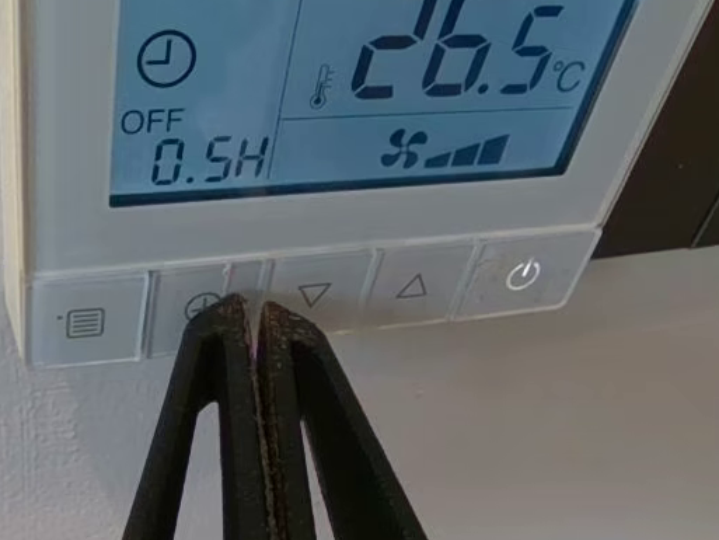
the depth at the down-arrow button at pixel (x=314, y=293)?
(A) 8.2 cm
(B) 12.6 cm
B

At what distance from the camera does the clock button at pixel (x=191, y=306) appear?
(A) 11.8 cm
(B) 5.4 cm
A

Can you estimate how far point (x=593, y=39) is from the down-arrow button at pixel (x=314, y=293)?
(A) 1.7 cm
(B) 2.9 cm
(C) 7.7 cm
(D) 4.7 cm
D

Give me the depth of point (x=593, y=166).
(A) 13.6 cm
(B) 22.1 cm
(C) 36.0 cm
A

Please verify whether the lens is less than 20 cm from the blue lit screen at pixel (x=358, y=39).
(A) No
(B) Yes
B

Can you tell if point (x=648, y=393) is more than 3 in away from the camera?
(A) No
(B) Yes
B

